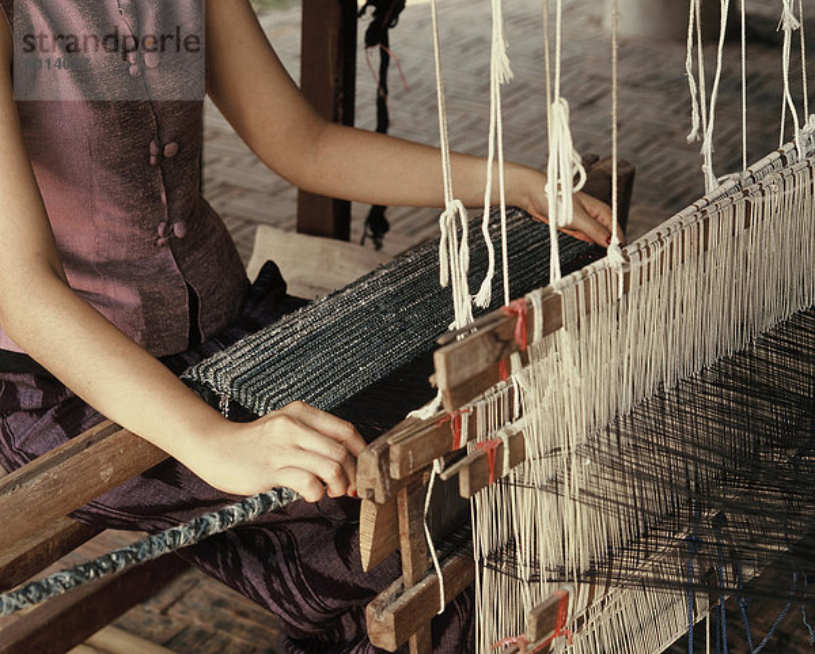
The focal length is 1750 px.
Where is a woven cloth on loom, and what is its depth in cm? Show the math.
Location: (371, 324)
Endpoints: (200, 389), (595, 246)
Apparent size = √((595 - 200)² + (389 - 246)²) = 420 px
Physical size ≈ 45.0 cm
Depth = focal length × physical size / apparent size = 1750 × 45.0 / 420 = 187.5 cm
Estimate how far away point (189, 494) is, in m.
1.797
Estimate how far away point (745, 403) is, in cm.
179.5
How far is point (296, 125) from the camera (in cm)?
211.7
